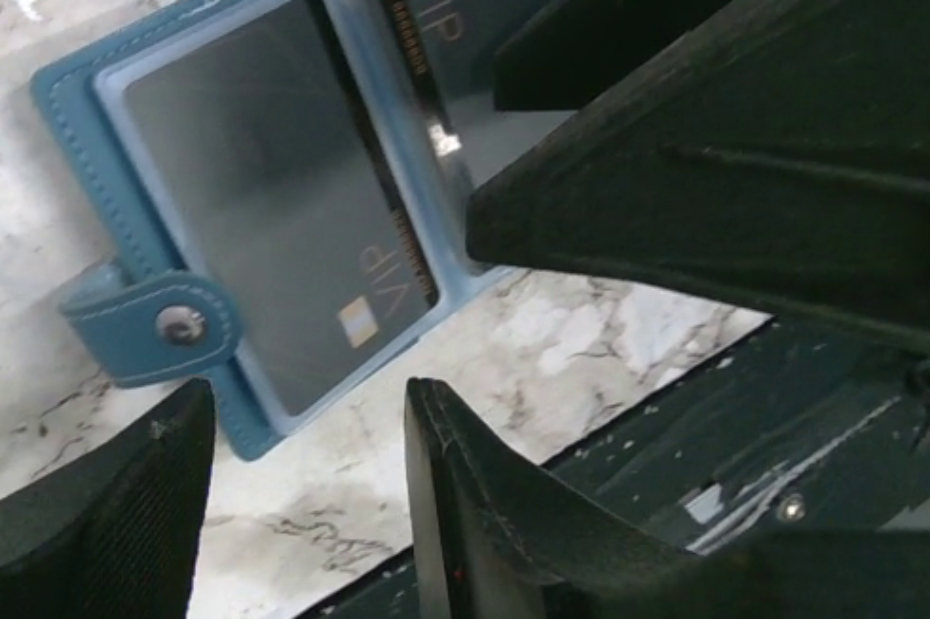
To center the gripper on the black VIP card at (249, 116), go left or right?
left

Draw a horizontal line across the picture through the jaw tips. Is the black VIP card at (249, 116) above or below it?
above

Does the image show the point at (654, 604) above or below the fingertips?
below

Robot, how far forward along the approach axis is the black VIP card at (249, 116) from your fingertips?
64 millimeters

